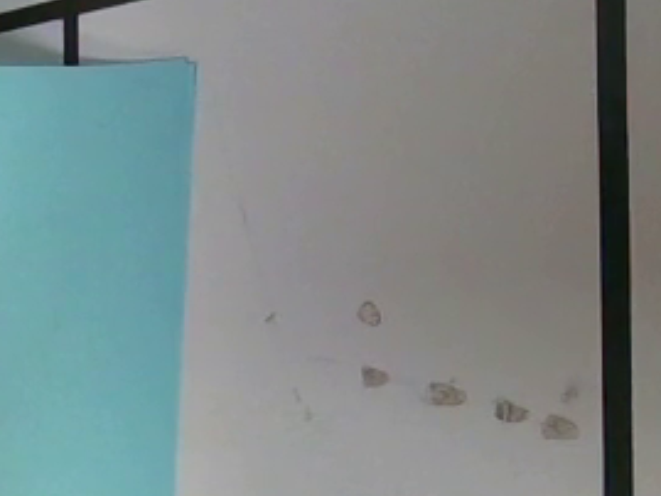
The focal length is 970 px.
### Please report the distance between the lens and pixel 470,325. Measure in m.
0.143 metres

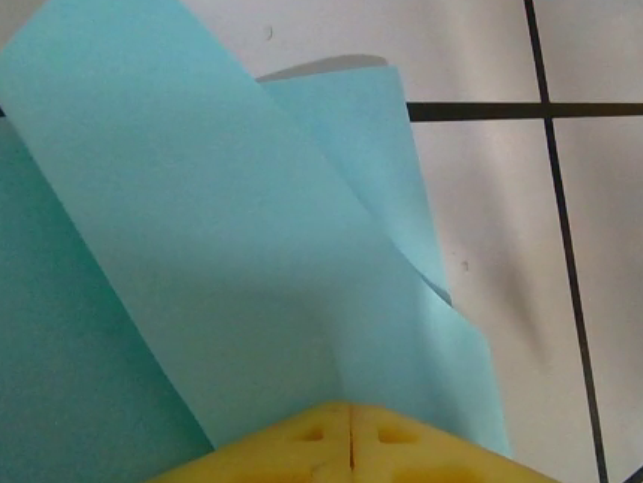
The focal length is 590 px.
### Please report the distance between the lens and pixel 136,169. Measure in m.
0.077 metres

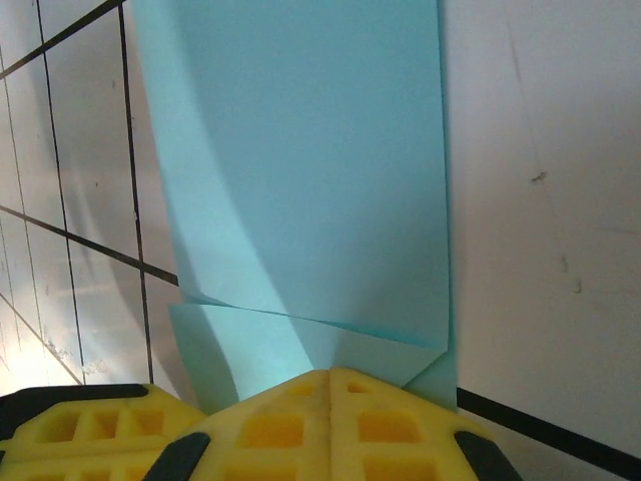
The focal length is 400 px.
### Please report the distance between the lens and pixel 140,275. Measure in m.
0.164 metres

